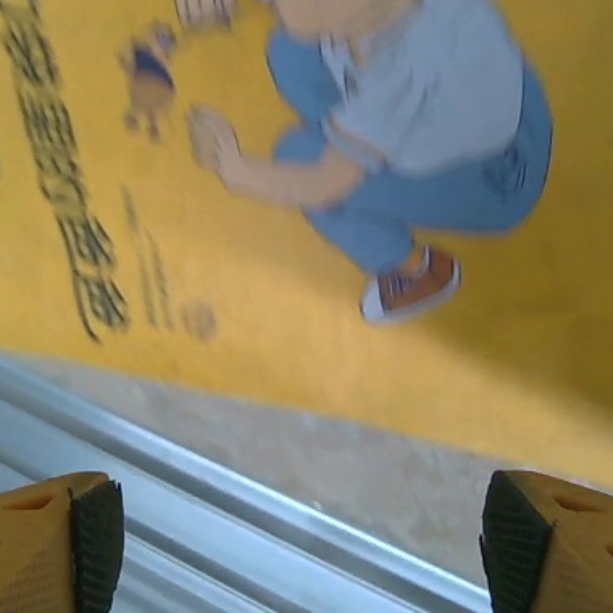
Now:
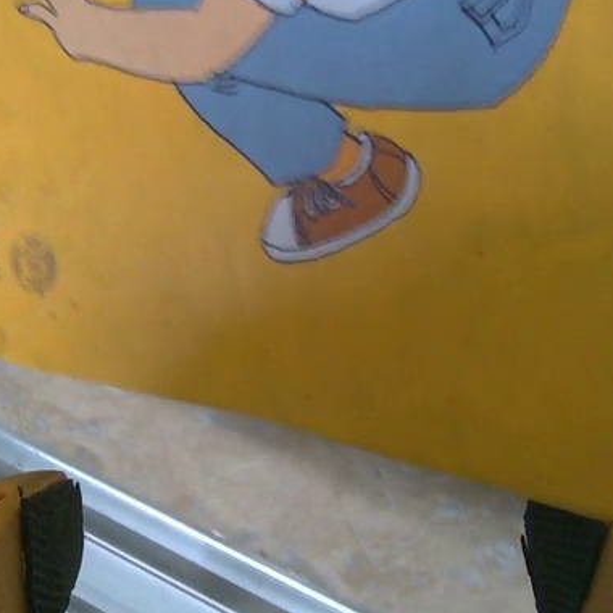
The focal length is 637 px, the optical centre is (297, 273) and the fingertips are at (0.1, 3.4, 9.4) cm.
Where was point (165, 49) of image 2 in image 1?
[295, 187]
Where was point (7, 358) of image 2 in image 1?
[178, 382]
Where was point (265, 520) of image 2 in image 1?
[353, 493]
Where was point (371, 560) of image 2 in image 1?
[432, 521]
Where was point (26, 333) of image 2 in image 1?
[192, 365]
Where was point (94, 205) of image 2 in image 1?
[243, 283]
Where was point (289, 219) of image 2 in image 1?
[377, 296]
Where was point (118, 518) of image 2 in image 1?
[243, 497]
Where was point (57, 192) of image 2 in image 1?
[217, 274]
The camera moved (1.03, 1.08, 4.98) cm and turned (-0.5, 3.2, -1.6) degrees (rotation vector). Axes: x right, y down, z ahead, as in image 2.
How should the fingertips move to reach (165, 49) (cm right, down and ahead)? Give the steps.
Same point in image 1: (295, 187)
Lens distortion: small
Without the rotation = (295, 187) rotated by (0.5, -3.2, 1.6) degrees = (262, 181)
Parallax in y = 181 - 49 = 132 px
Pixels from centre = 181 - 273 = -92 px
Depth = (focal length × move down - pixels from centre × move ahead) / parallax = (637 × 1.08 - (-92) × 4.98) / 132 = (687.96 - (-458.16)) / 132 = 1146.12 / 132 = 8.7 cm
Right of the camera = (x - centre x) × depth / focal length = (165 - 297) × 8.7 / 637 = -1.8 cm
Down from the camera = (y - centre y) × depth / focal length = (49 - 273) × 8.7 / 637 = -3.1 cm
From the fingertips = (right, down, depth) - fingertips = (-1.8, -3.1, 8.7) - (0.1, 3.4, 9.4) = (-1.9, -6.5, -0.7) cm
If I closed now, would that point be between the fingertips? no
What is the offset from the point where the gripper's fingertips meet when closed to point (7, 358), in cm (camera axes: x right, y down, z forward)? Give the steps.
Same point in image 1: (178, 382)
Lens distortion: small
Without the rotation = (178, 382) rotated by (0.5, -3.2, 1.6) degrees = (138, 374)
Parallax in x = 138 - 7 = 131 px
Pixels from centre = 138 - 297 = -159 px
Depth = (focal length × move right - pixels from centre × move ahead) / parallax = (637 × 1.03 - (-159) × 4.98) / 131 = (656.11 - (-791.82)) / 131 = 1447.93 / 131 = 11.1 cm
Right of the camera = (x - centre x) × depth / focal length = (7 - 297) × 11.1 / 637 = -5.1 cm
Down from the camera = (y - centre y) × depth / focal length = (358 - 273) × 11.1 / 637 = 1.5 cm
From the fingertips = (right, down, depth) - fingertips = (-5.1, 1.5, 11.1) - (0.1, 3.4, 9.4) = (-5.2, -1.9, 1.7) cm
If I closed now, would that point be between the fingertips? no
